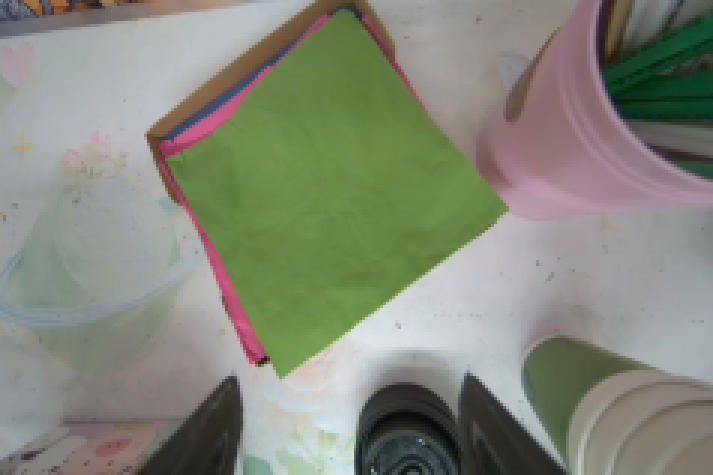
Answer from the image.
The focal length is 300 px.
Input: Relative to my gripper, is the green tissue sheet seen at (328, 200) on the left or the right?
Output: left
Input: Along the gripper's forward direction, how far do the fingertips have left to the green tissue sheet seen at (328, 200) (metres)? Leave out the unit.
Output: 0.156
